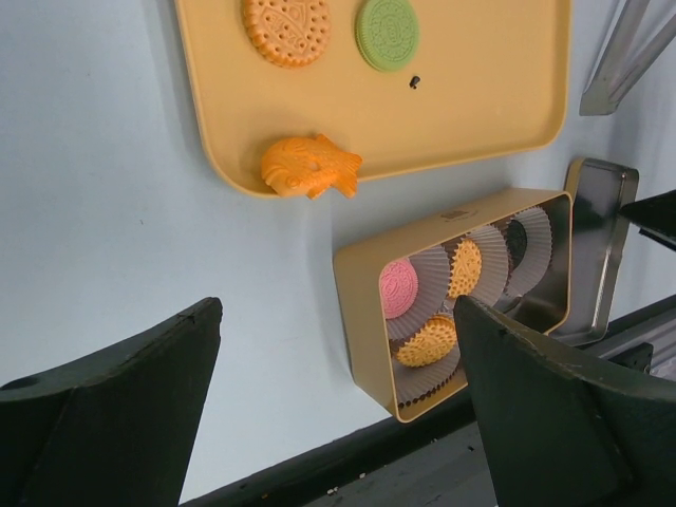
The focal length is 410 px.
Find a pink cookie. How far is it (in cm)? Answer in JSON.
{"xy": [397, 277], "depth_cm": 28.1}
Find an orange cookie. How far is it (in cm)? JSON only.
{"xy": [289, 31], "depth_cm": 21.5}
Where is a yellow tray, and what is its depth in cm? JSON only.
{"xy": [489, 62], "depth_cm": 30.9}
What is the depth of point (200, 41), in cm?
20.2
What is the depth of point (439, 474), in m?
0.38
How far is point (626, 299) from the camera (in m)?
0.52
